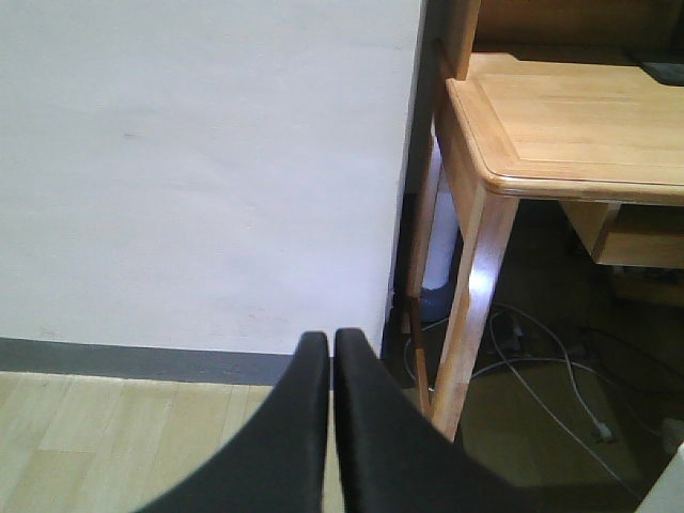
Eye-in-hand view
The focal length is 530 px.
Measured from the camera, point (571,400) is 1235 millimeters away.
Measured from the camera, point (351,344) is 109 millimeters away.
Measured from the camera, point (168,359) is 1183 millimeters away.
Measured from the camera, point (344,214) is 944 millimeters away.
Measured from the camera, point (121,420) is 1126 millimeters away.
Measured from the camera, point (72,463) is 1041 millimeters away.
The distance between the camera and point (658,363) comes out to 1328 millimeters.
